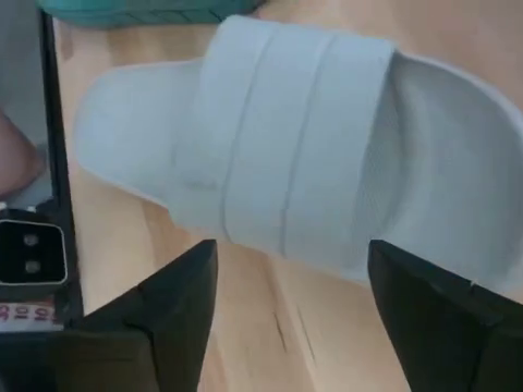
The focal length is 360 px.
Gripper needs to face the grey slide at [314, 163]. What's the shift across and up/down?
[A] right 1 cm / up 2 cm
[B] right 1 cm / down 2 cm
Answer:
A
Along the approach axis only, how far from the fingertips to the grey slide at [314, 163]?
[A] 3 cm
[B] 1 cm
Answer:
A
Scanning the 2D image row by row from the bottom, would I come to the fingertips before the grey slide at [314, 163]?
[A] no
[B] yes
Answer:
B
